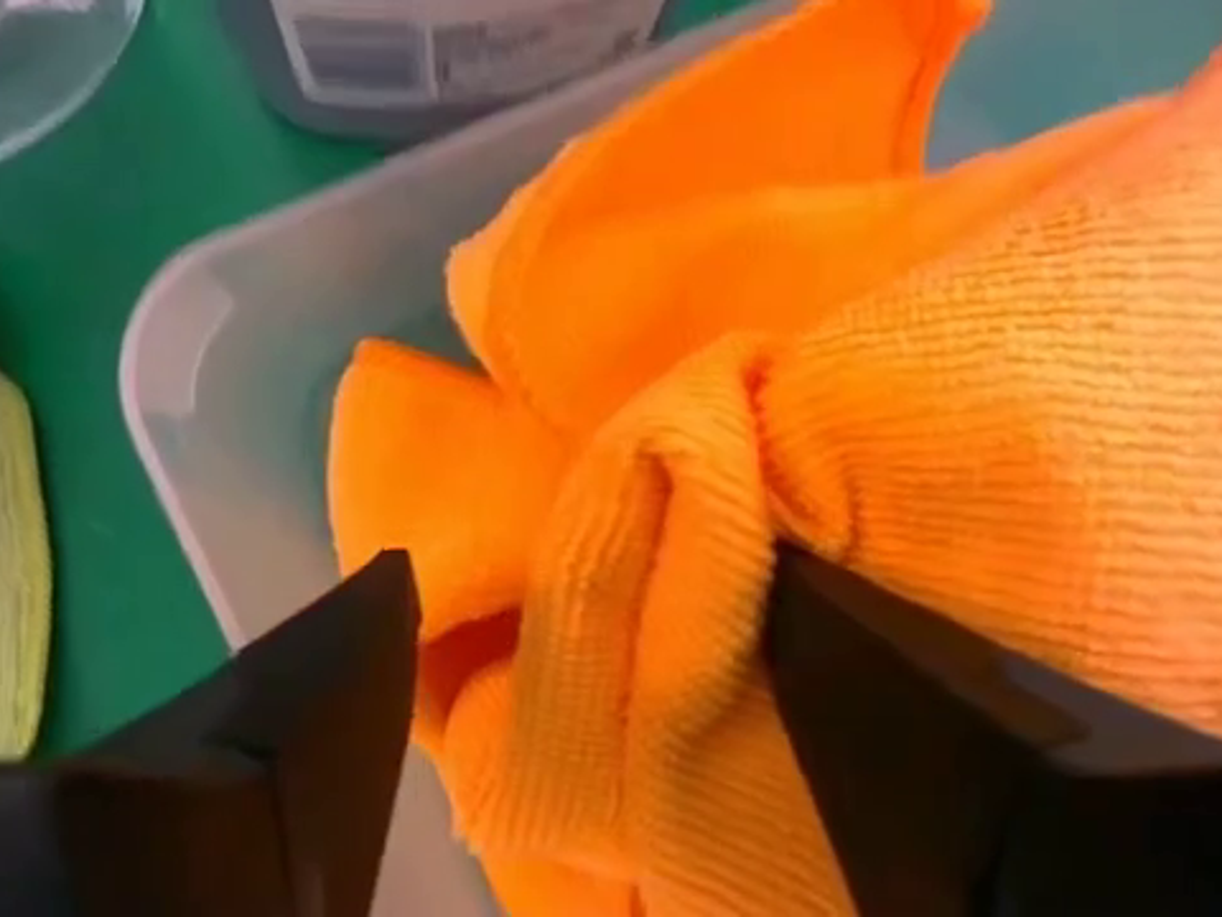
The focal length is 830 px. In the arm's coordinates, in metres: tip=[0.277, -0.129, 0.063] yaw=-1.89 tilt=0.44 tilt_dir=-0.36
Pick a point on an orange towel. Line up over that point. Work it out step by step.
Orange towel: pixel (955, 373)
Going straight down, the gripper lands at: (580, 595)
Gap right in the picture: about 0.035 m
Gap up in the picture: about 0.025 m
Picture right, in the arm's axes = (cos(yaw), sin(yaw)) = (cos(-1.89), sin(-1.89)) = (-0.314, -0.949)
Picture up, in the arm's axes = (-sin(yaw), cos(yaw)) = (0.949, -0.314)
Move = gap right * picture right + gap up * picture up = 0.035 * (-0.314, -0.949) + 0.025 * (0.949, -0.314) = (0.013, -0.041) m
Target = tip + move = (0.277, -0.129) + (0.013, -0.041) = (0.290, -0.170) m
Length of the move = sqrt(0.013^2 + (-0.041)^2) = 0.043 m
Lined up before moving (within 0.02 m)? 0.043 >= 0.02, so no
